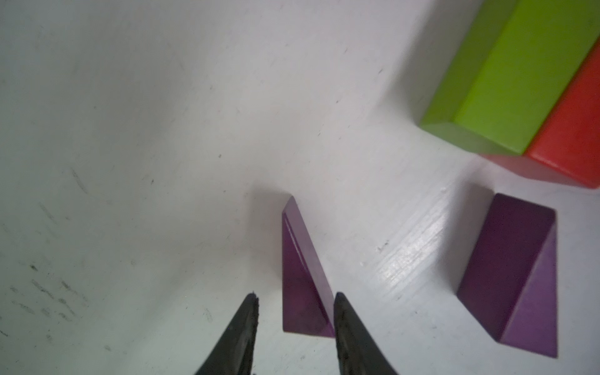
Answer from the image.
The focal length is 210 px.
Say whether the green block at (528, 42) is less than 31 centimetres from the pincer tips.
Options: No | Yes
Yes

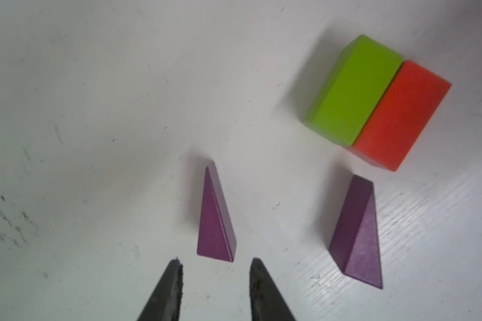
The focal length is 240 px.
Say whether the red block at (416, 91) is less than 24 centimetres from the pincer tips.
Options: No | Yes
Yes

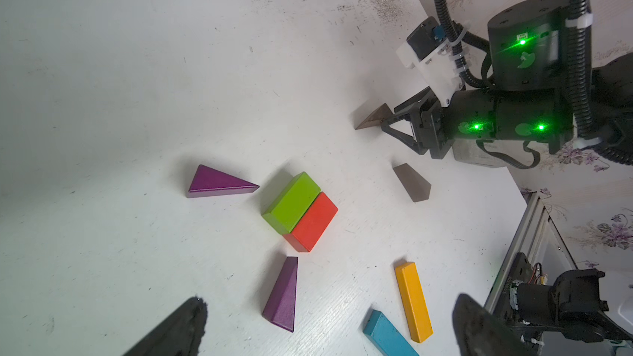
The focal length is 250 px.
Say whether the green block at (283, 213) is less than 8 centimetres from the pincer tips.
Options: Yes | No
No

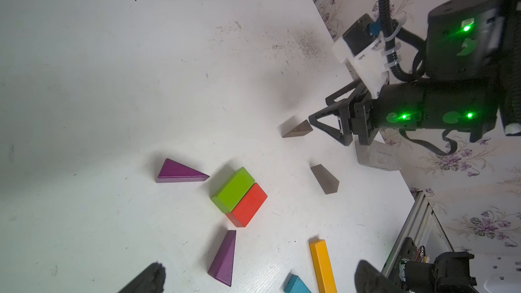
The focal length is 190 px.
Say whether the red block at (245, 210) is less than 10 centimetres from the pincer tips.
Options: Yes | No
No

